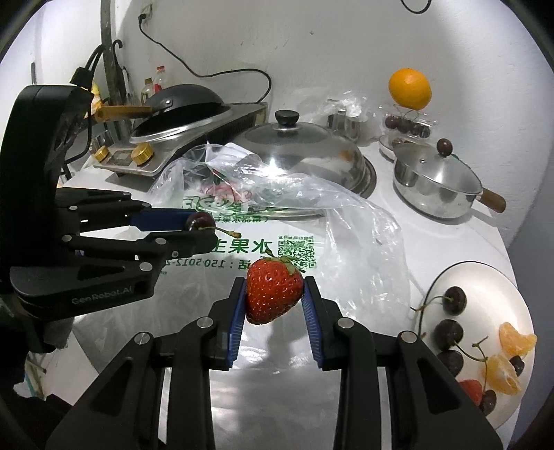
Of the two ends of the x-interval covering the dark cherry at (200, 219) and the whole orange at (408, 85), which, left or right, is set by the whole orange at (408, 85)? Right.
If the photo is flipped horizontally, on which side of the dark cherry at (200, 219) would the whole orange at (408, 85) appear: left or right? Left.
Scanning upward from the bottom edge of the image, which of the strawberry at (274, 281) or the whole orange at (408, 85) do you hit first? The strawberry.
